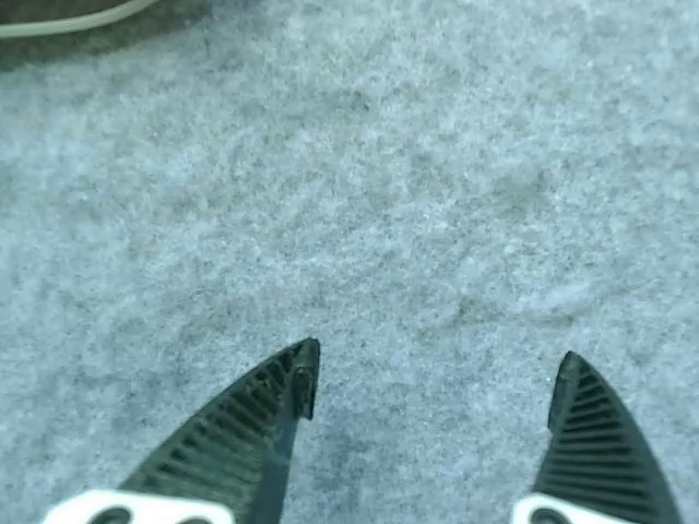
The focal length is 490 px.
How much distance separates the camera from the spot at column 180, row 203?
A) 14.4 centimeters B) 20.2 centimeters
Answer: A) 14.4 centimeters
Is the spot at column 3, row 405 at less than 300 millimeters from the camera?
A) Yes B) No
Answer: A) Yes
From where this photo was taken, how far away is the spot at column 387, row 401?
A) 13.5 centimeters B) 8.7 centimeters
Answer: A) 13.5 centimeters
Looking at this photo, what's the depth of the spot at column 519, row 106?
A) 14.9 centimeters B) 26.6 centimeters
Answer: A) 14.9 centimeters
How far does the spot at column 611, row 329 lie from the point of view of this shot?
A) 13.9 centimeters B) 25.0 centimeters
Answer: A) 13.9 centimeters
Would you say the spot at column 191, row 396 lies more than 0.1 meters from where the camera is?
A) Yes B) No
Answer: A) Yes
